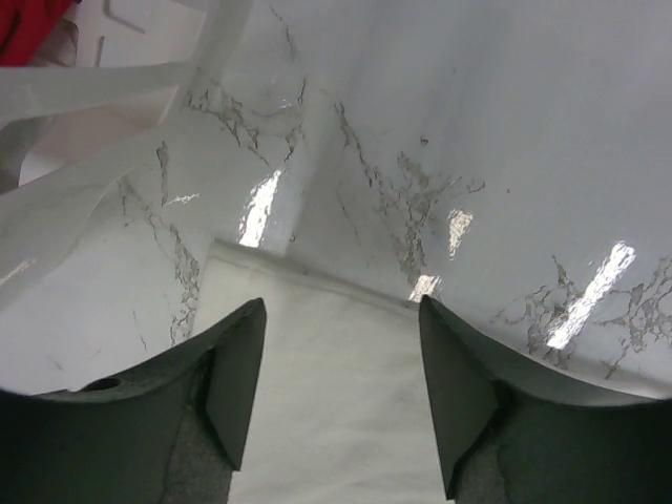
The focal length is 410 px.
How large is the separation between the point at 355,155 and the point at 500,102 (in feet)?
0.171

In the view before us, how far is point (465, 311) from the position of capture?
0.171 m

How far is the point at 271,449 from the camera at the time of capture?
21.2cm

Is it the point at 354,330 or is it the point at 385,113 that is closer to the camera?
the point at 385,113

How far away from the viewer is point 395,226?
0.519 feet

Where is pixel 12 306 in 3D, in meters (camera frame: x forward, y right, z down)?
(0.188, -0.152, 0.024)

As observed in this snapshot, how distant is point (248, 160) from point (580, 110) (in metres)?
0.117

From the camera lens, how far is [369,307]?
0.569ft

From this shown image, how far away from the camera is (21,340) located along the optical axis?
196mm

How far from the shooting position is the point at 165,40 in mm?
136

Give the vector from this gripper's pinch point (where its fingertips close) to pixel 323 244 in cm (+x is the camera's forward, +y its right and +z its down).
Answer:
(1.4, -0.5, -2.2)

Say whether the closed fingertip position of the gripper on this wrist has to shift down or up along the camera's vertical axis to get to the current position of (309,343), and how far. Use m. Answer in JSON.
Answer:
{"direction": "down", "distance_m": 0.021}

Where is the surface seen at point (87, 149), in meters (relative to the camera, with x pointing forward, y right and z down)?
(0.154, -0.096, -0.039)

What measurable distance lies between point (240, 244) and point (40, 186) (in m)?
0.078

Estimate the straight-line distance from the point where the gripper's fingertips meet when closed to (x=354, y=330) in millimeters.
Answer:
33

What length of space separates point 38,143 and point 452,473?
0.178 meters

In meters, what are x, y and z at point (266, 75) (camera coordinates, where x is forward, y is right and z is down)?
(0.140, -0.026, -0.061)

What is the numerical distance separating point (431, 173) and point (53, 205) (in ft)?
0.486

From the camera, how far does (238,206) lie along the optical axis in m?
0.160

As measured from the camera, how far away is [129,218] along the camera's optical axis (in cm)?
16.6

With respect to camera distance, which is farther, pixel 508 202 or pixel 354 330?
pixel 354 330

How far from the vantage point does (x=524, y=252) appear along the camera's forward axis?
0.158 metres

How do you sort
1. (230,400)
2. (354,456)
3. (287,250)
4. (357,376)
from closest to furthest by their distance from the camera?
(230,400), (287,250), (357,376), (354,456)

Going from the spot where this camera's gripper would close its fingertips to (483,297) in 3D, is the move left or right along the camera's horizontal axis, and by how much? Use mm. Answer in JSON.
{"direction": "right", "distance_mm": 59}

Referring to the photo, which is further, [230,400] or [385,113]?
[385,113]

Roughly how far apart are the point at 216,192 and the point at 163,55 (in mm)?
50

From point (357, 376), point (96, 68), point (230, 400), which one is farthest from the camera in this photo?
point (357, 376)
